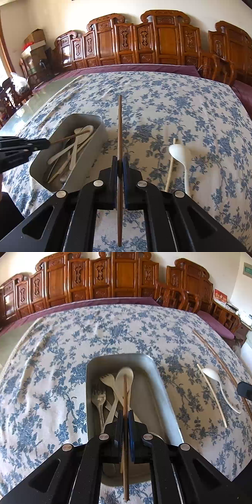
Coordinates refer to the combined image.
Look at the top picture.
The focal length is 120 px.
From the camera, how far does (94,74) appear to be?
72.4 centimetres

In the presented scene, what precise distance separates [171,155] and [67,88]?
0.67 meters

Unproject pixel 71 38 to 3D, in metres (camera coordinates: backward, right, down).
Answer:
(-1.246, -0.755, -1.283)

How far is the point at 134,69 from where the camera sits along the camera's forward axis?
3.338ft

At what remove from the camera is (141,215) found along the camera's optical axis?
165mm

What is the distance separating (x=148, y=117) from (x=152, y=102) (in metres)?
0.08

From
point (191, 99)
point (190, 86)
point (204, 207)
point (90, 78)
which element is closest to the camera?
point (204, 207)

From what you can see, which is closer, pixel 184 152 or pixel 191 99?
pixel 184 152

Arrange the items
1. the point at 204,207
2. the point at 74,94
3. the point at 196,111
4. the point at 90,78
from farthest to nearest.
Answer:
the point at 90,78
the point at 74,94
the point at 196,111
the point at 204,207

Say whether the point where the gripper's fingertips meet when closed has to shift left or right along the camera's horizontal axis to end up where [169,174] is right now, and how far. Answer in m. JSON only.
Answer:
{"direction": "right", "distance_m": 0.093}

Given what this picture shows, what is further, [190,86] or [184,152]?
[190,86]

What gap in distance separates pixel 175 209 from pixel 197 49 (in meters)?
1.34

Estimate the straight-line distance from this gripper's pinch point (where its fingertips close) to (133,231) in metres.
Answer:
0.14

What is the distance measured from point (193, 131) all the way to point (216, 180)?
0.15 meters

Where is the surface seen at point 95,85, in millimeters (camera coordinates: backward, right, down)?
(-581, -157, -212)

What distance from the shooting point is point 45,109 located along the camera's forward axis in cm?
50.1

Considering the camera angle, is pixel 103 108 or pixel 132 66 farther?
pixel 132 66

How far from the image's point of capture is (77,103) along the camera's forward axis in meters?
0.46

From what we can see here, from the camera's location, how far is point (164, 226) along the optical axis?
0.04m

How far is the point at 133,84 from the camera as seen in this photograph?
51.8 cm

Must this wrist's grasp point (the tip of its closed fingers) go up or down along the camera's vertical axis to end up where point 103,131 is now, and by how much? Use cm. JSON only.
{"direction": "up", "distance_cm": 2.9}

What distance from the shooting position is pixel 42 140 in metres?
0.19

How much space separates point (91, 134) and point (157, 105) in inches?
8.86

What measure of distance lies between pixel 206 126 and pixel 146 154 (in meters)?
0.20

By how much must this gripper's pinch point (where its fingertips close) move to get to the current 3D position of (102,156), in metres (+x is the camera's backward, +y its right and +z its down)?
(-0.139, -0.048, 0.029)

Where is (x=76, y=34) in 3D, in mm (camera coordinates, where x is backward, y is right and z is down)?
(-1196, -671, -1293)

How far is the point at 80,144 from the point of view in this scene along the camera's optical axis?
292 millimetres
